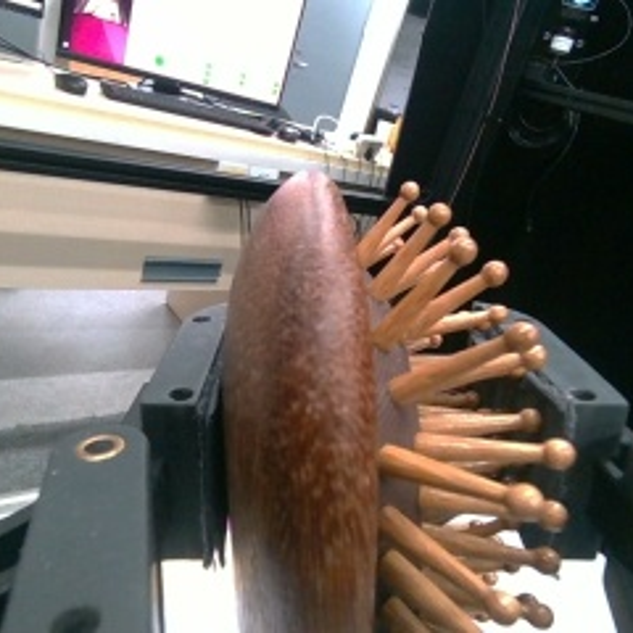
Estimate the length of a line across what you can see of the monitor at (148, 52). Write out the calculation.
True size ≈ 62.2 cm
Edges: (56, 52), (291, 52)
Apparent size = 291 − 56 = 235 px
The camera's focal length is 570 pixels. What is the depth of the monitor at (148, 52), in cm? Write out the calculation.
Depth = focal length × true size ÷ apparent size = 570 × 62.2 ÷ 235 = 150.9 cm
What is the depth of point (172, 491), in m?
0.085
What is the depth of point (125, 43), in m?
1.425
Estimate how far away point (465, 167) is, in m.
1.279
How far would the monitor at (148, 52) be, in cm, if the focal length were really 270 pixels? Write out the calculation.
Depth = focal length × true size ÷ apparent size = 270 × 62.2 ÷ 235 = 71.5 cm
